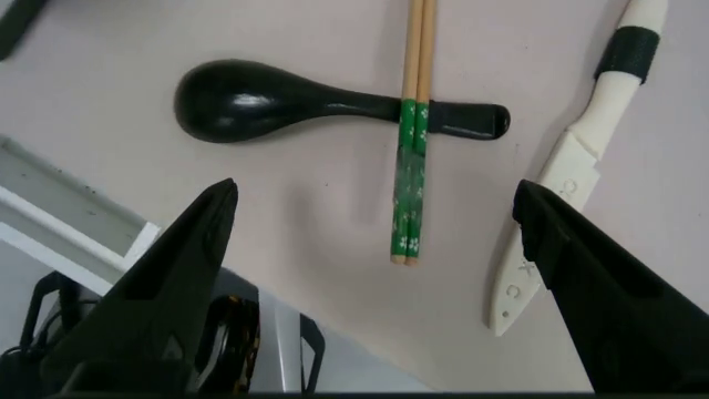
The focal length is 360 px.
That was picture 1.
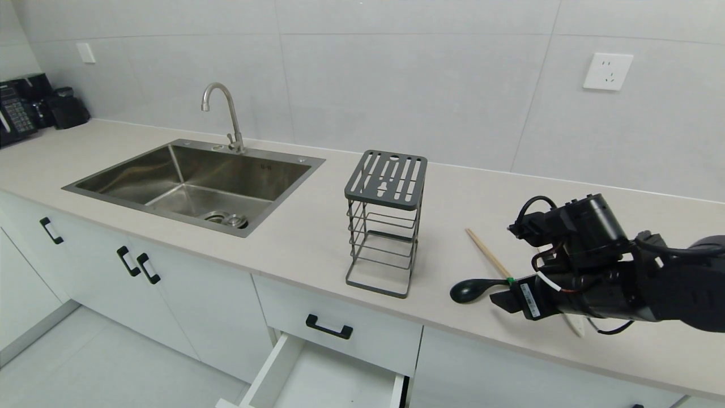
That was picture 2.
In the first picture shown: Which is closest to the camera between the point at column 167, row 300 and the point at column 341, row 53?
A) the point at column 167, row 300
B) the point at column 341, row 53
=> A) the point at column 167, row 300
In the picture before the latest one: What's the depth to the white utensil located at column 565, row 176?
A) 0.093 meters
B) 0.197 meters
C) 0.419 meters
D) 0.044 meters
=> B) 0.197 meters
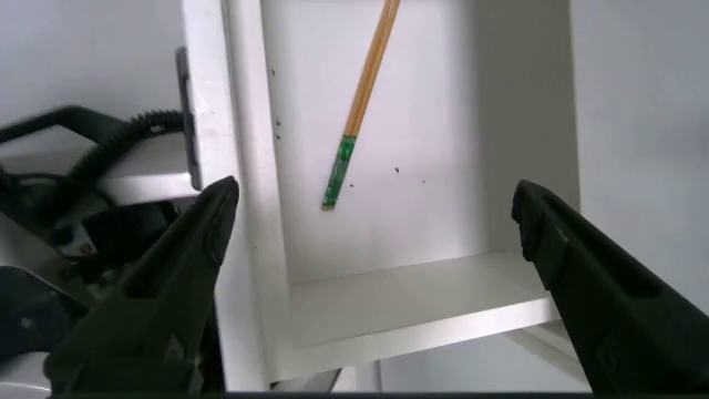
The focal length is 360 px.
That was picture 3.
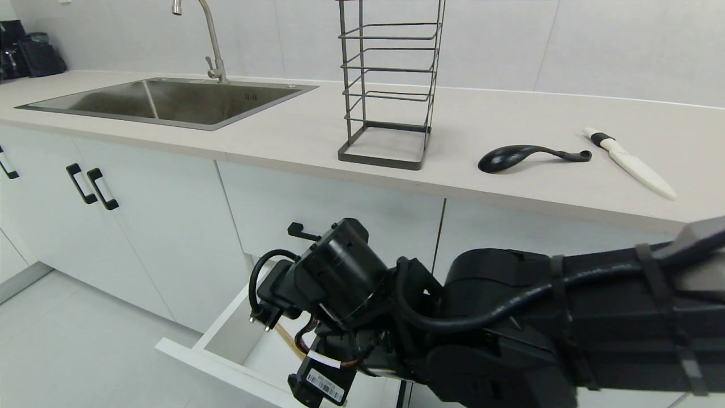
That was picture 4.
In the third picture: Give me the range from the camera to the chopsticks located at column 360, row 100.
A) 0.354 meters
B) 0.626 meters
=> A) 0.354 meters
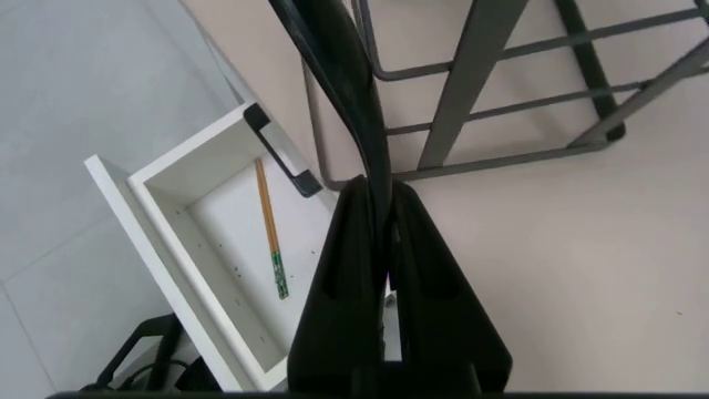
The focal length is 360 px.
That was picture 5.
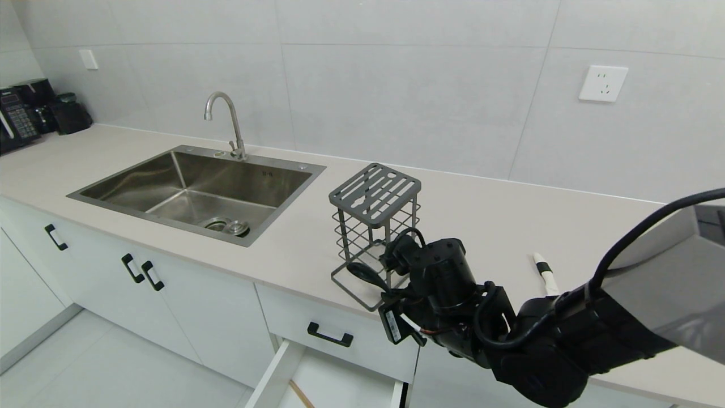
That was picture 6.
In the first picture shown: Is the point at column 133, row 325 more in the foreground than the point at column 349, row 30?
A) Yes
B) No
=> A) Yes
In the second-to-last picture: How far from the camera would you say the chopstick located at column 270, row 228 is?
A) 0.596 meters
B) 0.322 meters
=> A) 0.596 meters
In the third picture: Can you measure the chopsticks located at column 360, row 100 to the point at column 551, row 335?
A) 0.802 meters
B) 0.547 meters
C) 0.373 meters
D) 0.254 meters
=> D) 0.254 meters
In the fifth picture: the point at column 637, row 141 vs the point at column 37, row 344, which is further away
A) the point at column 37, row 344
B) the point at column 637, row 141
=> A) the point at column 37, row 344
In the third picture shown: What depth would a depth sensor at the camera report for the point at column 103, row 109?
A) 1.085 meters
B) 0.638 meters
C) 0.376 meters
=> B) 0.638 meters
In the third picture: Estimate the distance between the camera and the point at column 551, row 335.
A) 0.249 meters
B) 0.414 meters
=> A) 0.249 meters
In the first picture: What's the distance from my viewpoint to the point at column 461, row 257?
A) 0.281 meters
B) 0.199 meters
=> B) 0.199 meters
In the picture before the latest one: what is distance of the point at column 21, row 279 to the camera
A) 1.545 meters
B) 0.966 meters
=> B) 0.966 meters
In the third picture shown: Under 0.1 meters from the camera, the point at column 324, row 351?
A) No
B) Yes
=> A) No
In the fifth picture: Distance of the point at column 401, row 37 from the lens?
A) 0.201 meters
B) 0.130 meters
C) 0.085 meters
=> A) 0.201 meters
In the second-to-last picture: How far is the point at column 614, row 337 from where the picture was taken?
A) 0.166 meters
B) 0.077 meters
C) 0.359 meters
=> A) 0.166 meters
